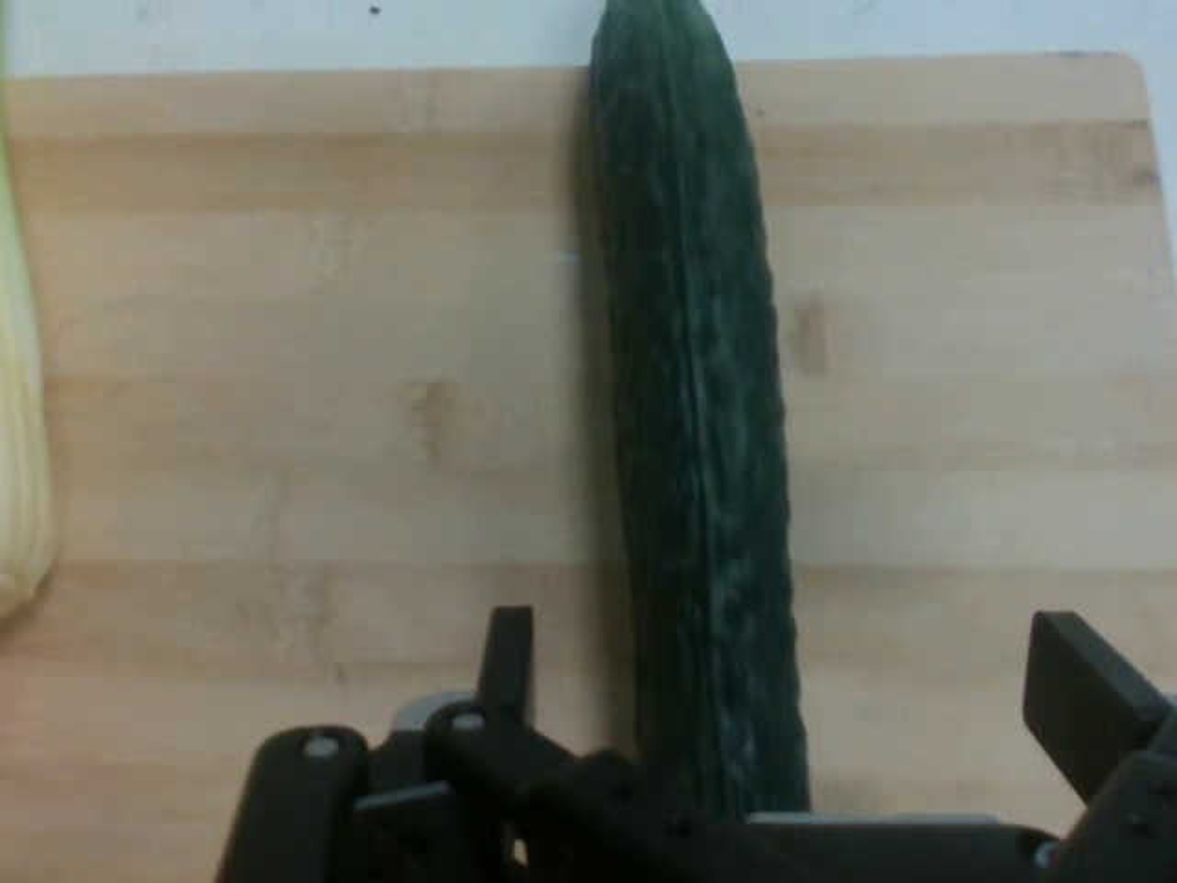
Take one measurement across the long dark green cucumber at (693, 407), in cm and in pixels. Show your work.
Physical size ≈ 3.6 cm
Opposite edges: (616, 413), (779, 401)
Size in the image = sqrt((779 - 616)^2 + (413 - 401)^2) = 163 px
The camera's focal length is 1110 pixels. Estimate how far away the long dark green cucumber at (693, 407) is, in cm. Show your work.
Distance = focal length * physical size / size in the image = 1110 * 3.6 / 163 = 24.5 cm
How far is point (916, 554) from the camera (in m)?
0.265
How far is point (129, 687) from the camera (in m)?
0.266
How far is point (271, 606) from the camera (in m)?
0.269
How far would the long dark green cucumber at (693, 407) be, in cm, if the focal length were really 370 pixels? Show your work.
Distance = focal length * physical size / size in the image = 370 * 3.6 / 163 = 8.2 cm
